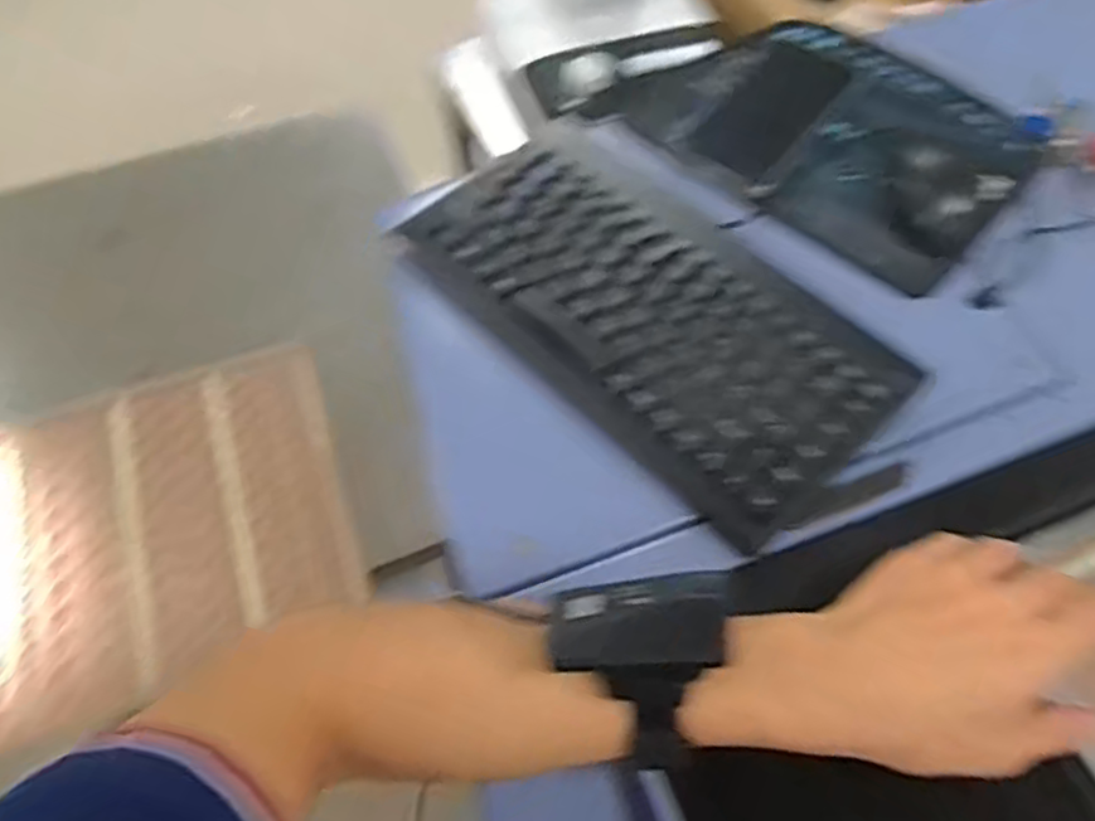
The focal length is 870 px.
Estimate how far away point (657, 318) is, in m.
0.488
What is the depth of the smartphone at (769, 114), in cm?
61.2
